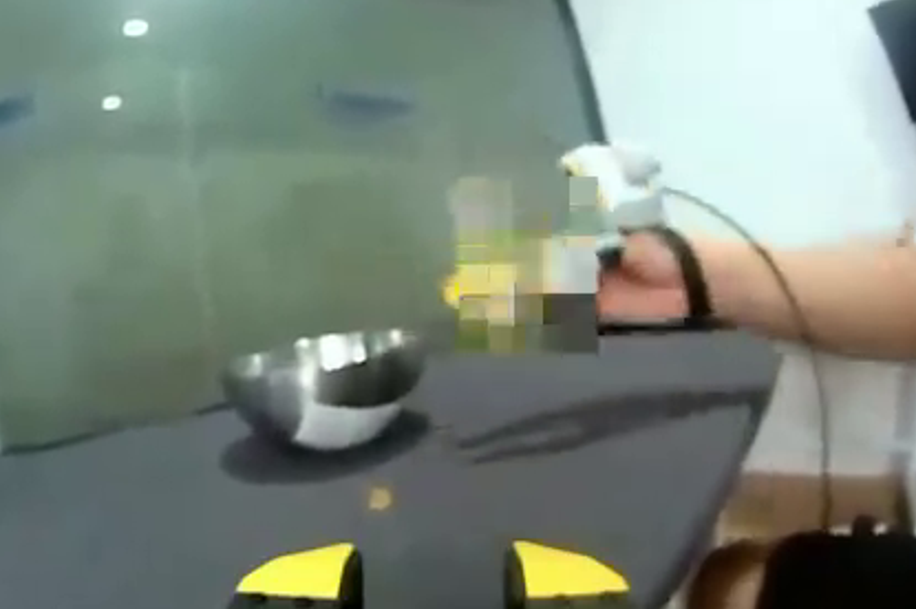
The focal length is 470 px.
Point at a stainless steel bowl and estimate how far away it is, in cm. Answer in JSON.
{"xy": [323, 393], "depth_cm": 35.1}
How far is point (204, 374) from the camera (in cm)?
72.3
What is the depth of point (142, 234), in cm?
64.2
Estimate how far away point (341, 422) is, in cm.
36.3
